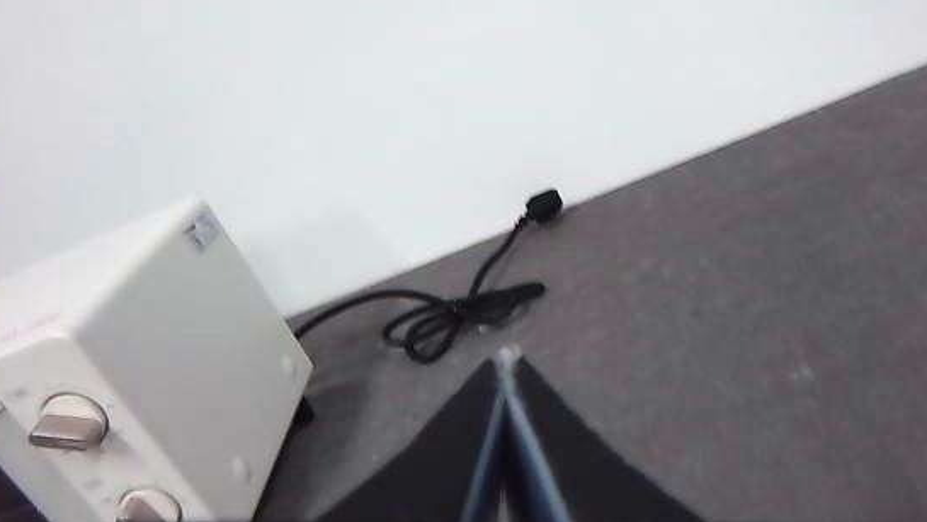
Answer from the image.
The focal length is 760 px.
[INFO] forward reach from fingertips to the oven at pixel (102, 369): 25.4 cm
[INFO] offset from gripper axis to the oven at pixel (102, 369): 22.3 cm to the left, then 15.4 cm down
